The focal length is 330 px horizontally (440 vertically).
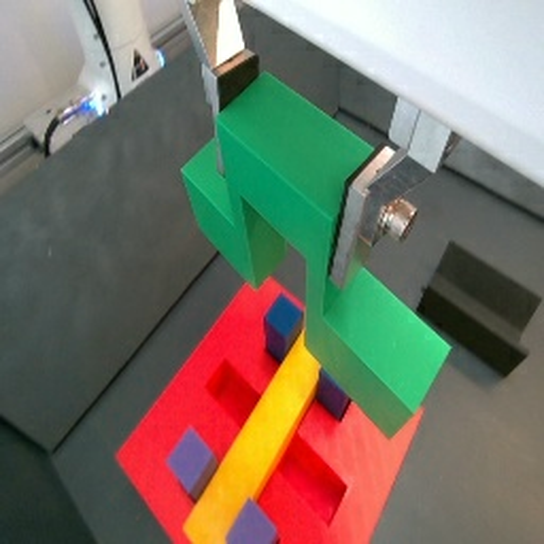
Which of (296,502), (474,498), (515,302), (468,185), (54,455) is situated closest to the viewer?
(296,502)

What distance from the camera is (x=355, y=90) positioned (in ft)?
2.109

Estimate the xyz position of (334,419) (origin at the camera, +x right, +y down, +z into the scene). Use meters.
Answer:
(0.072, 0.114, 0.345)

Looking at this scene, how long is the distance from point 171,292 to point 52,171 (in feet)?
0.597

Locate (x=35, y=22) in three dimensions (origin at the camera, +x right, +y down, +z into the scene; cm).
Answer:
(-47.7, -39.1, 68.3)

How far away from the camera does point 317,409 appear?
35.1 cm

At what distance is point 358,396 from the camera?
19.6 centimetres

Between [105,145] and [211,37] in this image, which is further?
[105,145]

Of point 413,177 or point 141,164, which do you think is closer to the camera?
point 413,177

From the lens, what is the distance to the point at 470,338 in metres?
0.415

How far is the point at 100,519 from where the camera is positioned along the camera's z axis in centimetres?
36.3

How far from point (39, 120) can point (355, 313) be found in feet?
2.558

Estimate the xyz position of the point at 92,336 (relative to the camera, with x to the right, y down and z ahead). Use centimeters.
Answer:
(-21.7, 5.9, 41.5)

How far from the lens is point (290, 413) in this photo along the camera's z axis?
32.4 cm

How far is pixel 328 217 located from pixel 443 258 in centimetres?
41.3

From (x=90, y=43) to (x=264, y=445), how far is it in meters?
0.537

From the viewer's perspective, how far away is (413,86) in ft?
0.221

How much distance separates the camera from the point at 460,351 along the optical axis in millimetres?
429

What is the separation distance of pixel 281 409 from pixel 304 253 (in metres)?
0.203

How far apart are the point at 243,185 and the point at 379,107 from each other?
0.549m

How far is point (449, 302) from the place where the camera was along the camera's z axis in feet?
1.344

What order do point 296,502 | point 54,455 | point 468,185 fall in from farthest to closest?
1. point 468,185
2. point 54,455
3. point 296,502

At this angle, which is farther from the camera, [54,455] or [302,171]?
[54,455]
